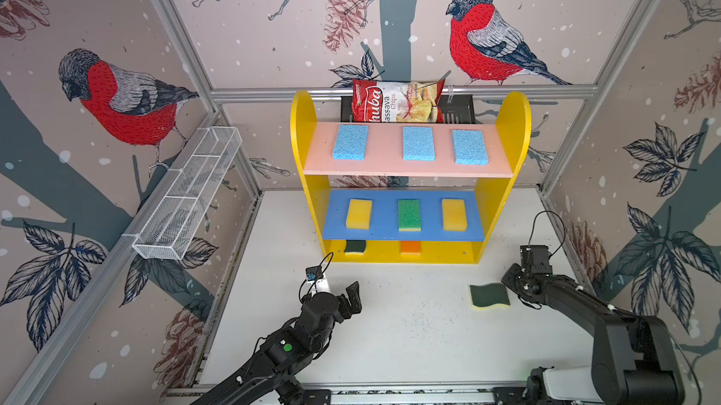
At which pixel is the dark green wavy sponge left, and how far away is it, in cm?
(352, 245), 102.7 cm
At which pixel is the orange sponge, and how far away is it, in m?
(408, 247), 1.025 m
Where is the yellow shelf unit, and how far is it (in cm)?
(401, 196), 99.9 cm
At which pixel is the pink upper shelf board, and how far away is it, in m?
(384, 156), 0.740 m
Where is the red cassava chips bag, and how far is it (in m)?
(373, 101), 0.881 m
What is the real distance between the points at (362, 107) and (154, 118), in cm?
53.0
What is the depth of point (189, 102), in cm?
87.9
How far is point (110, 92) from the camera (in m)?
0.636
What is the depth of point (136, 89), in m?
0.703
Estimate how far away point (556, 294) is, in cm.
61.4
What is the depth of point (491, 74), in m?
0.938
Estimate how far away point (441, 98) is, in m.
0.910
